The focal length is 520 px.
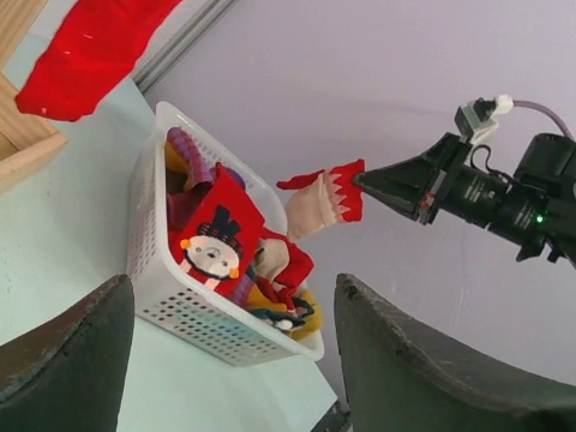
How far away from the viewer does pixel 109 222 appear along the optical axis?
0.618 meters

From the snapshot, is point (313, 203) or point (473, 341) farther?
point (473, 341)

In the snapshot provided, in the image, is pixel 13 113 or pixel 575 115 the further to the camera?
pixel 575 115

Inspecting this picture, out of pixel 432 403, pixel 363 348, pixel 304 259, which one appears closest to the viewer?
pixel 432 403

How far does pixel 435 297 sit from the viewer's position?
83.9cm

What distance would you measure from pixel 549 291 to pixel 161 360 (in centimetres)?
57.0

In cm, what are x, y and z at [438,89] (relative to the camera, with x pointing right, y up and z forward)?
(23.3, 19.8, 83.6)

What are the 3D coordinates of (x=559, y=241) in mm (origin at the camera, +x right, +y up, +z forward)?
(267, -26, 535)

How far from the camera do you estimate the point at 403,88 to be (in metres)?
0.853

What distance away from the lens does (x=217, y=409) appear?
0.568 metres

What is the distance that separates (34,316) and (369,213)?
22.44 inches

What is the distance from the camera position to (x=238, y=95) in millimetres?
953

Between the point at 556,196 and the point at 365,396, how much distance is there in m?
0.517

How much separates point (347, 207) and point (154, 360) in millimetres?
277

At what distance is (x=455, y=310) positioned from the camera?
828 millimetres

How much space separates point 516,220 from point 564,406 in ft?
1.834

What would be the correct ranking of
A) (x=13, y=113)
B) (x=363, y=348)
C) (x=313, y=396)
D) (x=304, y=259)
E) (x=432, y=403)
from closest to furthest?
(x=432, y=403) → (x=363, y=348) → (x=13, y=113) → (x=304, y=259) → (x=313, y=396)

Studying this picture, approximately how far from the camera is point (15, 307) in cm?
42.9

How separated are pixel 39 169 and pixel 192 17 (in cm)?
52.1

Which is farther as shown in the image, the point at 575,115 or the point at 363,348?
the point at 575,115

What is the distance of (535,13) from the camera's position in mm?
789

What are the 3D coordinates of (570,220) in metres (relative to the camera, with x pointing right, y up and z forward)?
(0.275, -0.004, 0.531)

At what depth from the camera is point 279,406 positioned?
2.205ft
